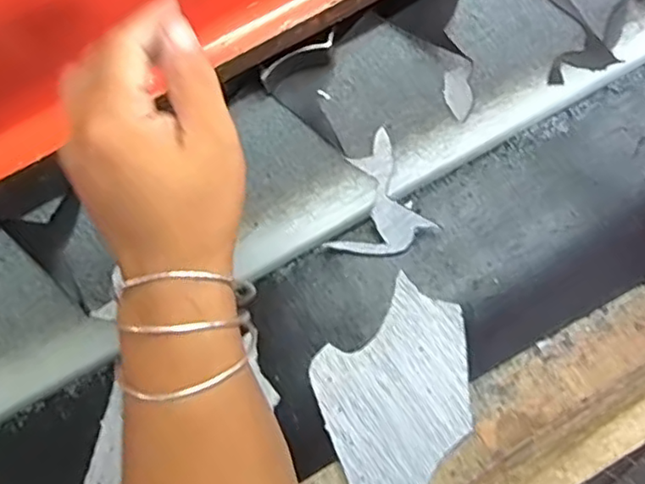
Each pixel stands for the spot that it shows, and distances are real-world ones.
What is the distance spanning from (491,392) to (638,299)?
126mm

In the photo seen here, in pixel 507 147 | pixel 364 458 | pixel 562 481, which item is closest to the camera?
pixel 562 481

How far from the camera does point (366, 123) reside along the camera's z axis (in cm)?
45.9

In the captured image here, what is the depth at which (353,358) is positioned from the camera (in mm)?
460

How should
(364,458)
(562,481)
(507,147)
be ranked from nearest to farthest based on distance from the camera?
(562,481), (364,458), (507,147)

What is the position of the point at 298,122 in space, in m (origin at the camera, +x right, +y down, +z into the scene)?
(-0.017, -0.091, 0.463)

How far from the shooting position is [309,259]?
1.574 feet

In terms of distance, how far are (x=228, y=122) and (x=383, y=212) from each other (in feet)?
0.634

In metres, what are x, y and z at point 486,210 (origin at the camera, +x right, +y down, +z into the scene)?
(0.129, -0.025, 0.477)

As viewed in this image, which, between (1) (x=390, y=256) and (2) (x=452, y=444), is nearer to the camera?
(2) (x=452, y=444)

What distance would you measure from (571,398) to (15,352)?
383mm

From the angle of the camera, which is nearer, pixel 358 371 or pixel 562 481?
pixel 562 481

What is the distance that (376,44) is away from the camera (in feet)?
1.535

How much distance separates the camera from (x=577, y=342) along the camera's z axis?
1.440 feet

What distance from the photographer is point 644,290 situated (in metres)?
0.440

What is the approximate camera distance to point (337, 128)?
459 mm

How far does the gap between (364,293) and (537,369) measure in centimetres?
13.3

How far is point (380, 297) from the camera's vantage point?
0.469 m

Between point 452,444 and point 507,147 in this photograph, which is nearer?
point 452,444

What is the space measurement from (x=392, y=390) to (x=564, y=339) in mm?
127

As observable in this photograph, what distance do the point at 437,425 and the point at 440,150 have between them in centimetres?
19.2

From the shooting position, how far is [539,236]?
0.467m

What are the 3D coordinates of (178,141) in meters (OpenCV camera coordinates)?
(-0.060, -0.044, 0.265)
